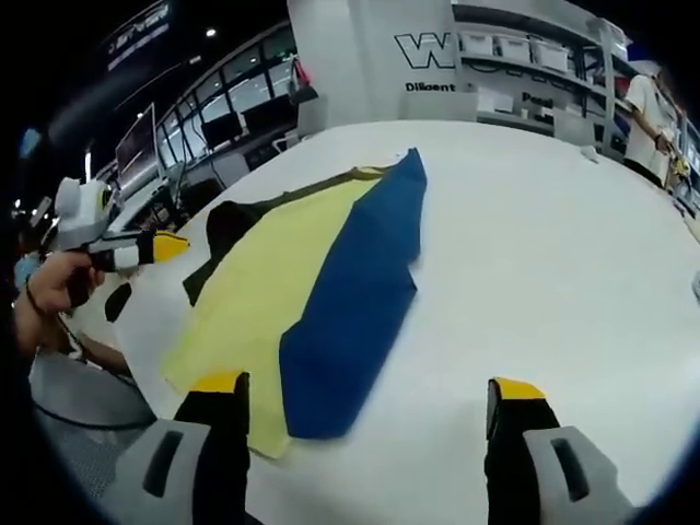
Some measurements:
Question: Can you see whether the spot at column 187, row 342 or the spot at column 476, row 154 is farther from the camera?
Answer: spot at column 476, row 154

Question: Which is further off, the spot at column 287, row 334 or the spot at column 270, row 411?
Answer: spot at column 287, row 334

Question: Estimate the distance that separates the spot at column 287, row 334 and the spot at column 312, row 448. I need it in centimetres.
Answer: 9.2

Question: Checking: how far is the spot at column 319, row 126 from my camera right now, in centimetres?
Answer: 178.4

